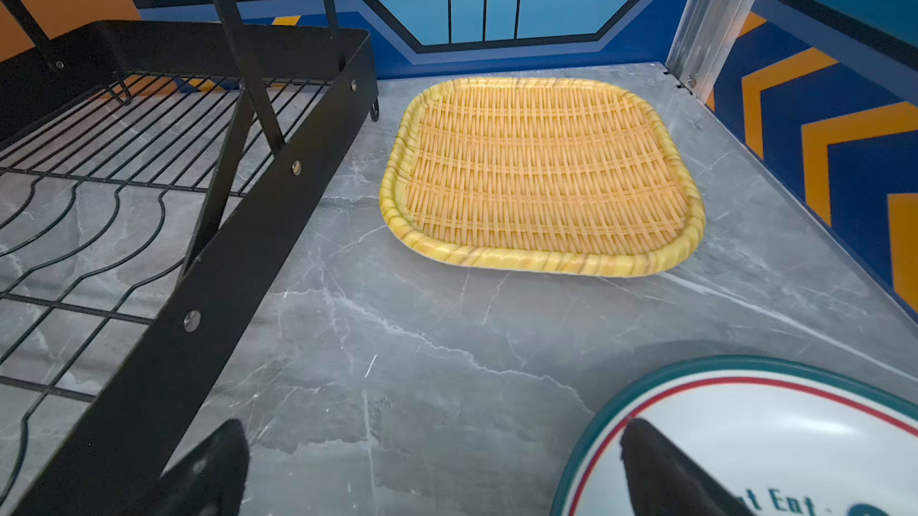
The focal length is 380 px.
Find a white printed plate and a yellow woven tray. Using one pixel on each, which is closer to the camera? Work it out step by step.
White printed plate: pixel (848, 467), depth ≈ 15.0 cm
Yellow woven tray: pixel (538, 175), depth ≈ 28.1 cm
Depths: 15.0 < 28.1
Answer: white printed plate
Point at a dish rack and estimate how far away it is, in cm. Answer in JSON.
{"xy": [134, 119], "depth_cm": 36.9}
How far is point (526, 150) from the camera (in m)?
0.301
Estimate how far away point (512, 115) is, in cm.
32.5
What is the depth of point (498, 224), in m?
0.241
